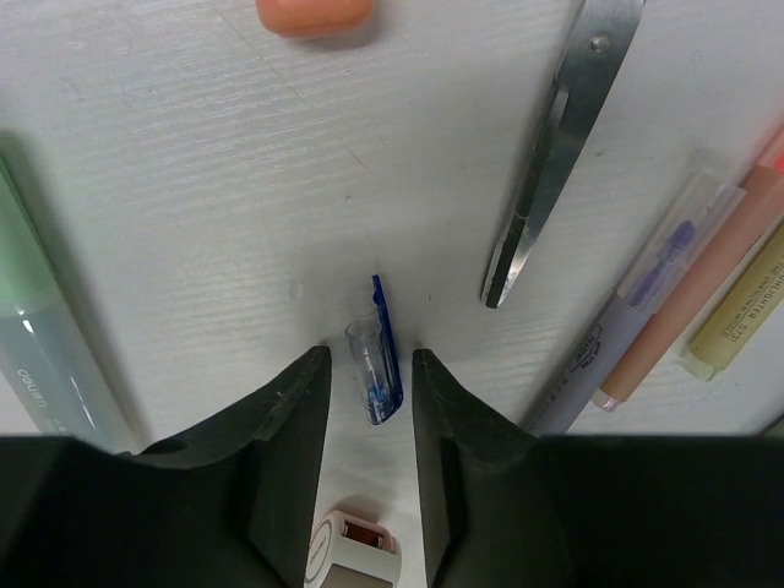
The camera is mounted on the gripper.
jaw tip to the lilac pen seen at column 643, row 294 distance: 8 cm
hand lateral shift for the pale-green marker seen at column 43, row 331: left 9 cm
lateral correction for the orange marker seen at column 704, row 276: right 9 cm
